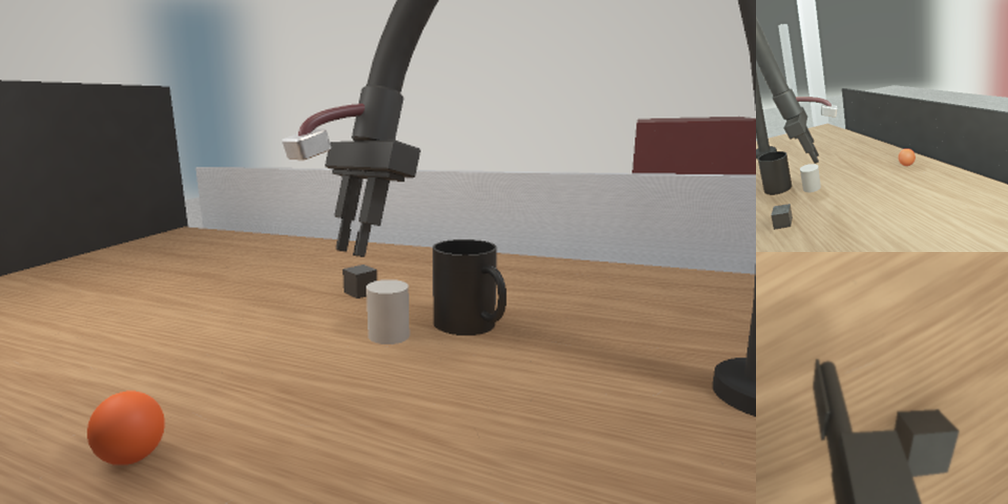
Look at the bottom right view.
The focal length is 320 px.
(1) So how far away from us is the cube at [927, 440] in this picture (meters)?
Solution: around 0.24 meters
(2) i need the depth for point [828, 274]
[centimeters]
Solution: around 21 centimeters
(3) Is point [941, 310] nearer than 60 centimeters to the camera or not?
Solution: yes
